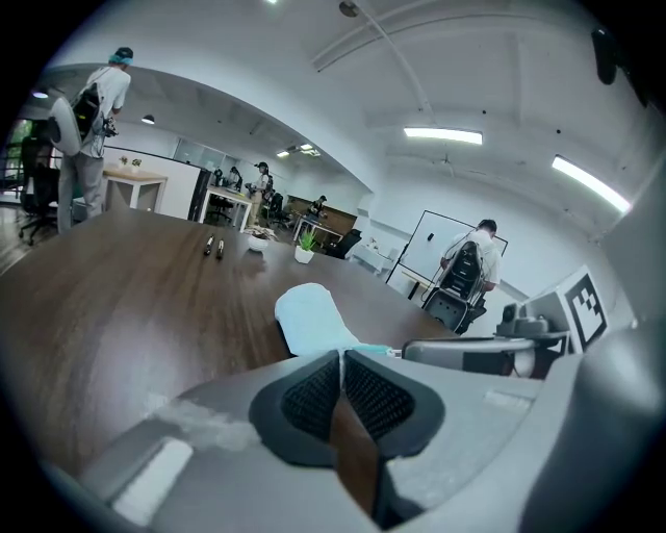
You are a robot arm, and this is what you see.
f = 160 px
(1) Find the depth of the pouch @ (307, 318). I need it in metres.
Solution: roughly 0.226 m
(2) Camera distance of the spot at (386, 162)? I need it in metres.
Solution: roughly 3.357 m
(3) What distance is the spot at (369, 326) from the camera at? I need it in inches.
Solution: roughly 13.6 in
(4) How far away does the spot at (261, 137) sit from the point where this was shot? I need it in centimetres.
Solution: roughly 372.0 cm
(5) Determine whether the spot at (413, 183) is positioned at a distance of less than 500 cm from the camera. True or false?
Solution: true
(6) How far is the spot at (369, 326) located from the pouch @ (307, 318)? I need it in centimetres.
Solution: roughly 17.8 cm
